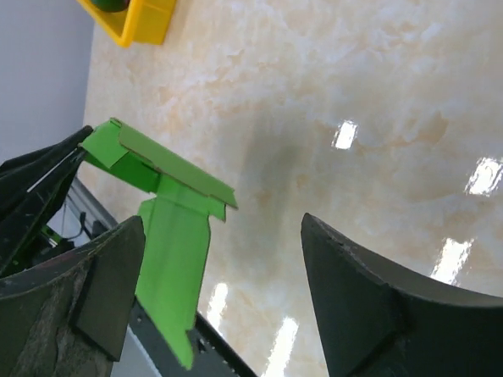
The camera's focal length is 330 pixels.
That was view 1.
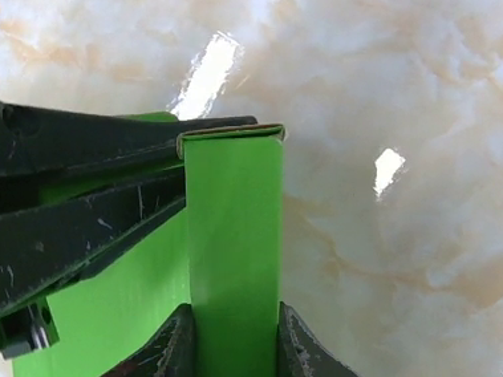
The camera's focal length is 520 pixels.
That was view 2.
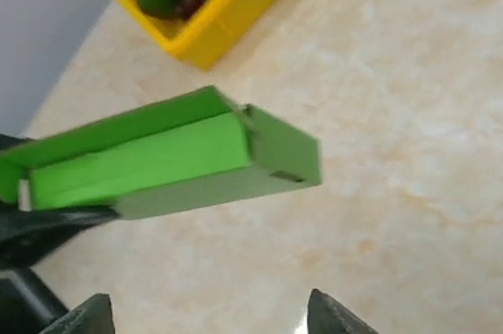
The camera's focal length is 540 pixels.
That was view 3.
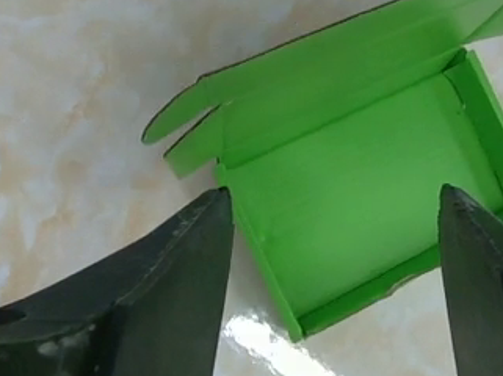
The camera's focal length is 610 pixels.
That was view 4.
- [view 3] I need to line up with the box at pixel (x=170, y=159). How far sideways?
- Estimate: 1.9 cm to the left.
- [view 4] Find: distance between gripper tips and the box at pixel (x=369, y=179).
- That's about 14.6 cm.
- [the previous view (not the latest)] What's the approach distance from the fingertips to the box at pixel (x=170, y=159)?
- The box at pixel (x=170, y=159): 8.8 cm.
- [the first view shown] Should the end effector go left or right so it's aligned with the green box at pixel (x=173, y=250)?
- I'd say left.
